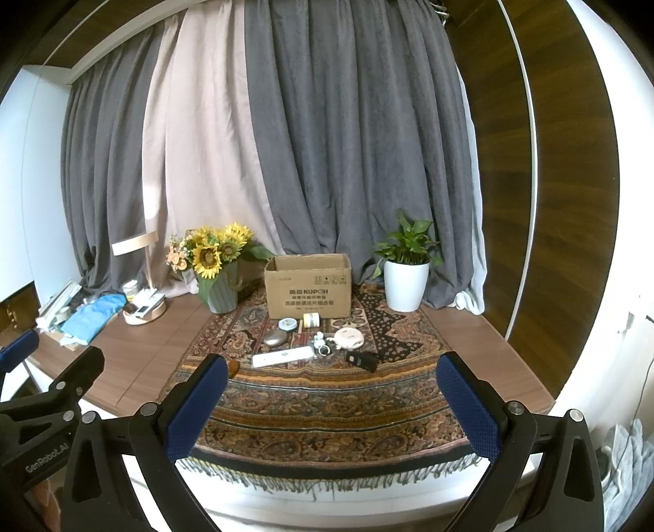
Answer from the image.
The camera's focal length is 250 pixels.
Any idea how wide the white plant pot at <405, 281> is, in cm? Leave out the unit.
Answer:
12.2
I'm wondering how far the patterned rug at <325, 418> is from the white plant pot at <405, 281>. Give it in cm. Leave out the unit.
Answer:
43.5
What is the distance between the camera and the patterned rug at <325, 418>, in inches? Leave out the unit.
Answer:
15.1
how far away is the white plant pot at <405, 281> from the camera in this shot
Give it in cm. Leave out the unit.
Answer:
68.2
